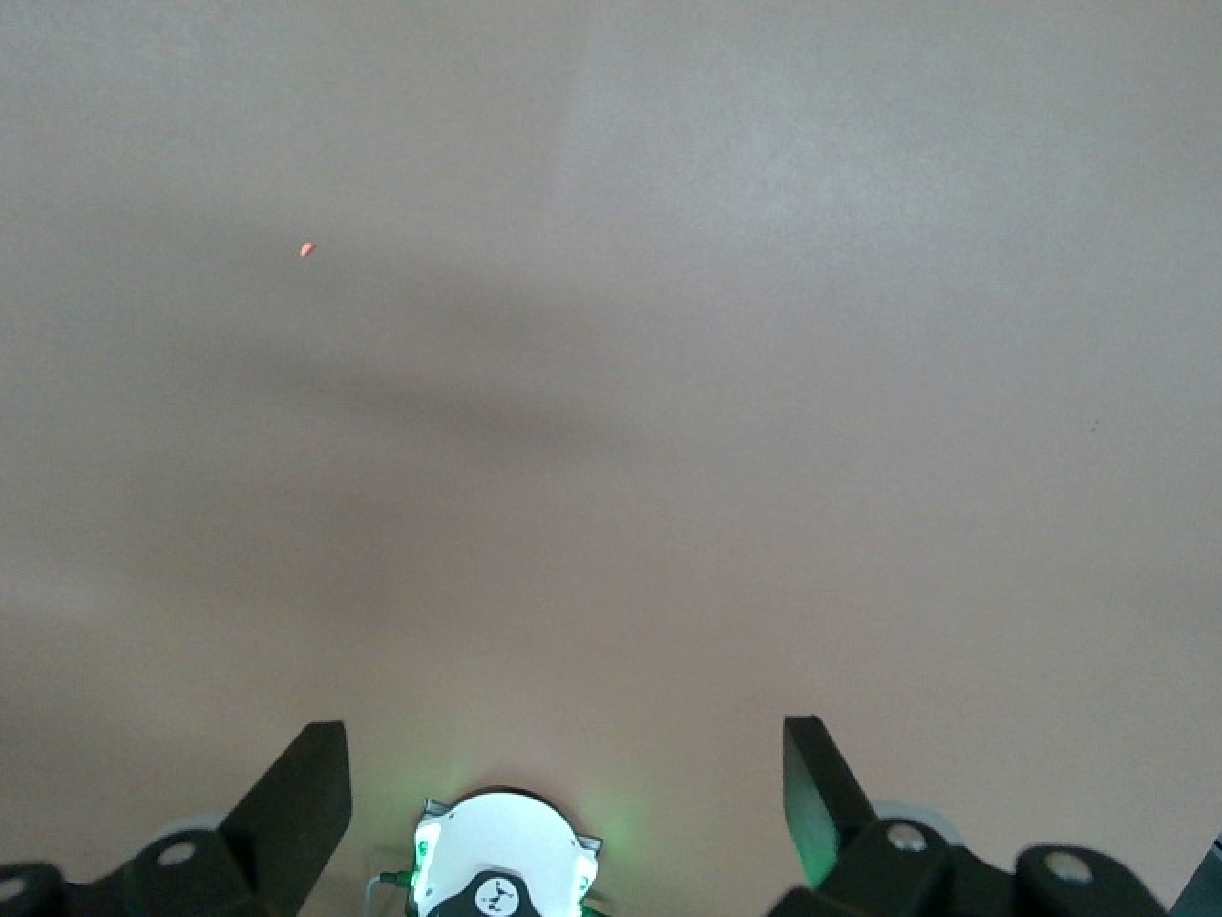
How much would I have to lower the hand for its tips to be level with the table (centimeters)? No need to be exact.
46
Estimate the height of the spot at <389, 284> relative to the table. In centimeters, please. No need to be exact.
0
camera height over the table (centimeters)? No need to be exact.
60
